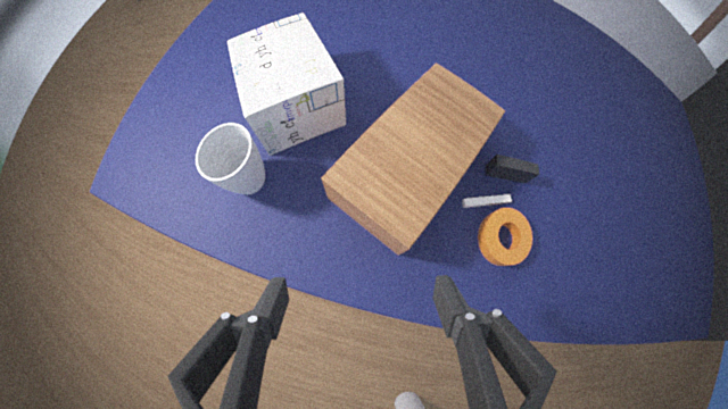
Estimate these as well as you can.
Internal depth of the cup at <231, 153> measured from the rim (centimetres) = 7.3
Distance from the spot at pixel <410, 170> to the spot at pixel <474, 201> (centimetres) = 10.5
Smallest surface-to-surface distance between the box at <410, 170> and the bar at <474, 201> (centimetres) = 2.1
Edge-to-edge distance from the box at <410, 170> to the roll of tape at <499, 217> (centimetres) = 5.6
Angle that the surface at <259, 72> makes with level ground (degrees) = 0
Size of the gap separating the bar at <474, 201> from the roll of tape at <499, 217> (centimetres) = 1.0
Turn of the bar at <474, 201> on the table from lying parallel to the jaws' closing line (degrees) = 5
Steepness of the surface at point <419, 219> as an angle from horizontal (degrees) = 0
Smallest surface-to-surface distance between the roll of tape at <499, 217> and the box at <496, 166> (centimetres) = 4.4
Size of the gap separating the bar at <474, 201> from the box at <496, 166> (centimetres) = 2.2
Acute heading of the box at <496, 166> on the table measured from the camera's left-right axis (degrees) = 8
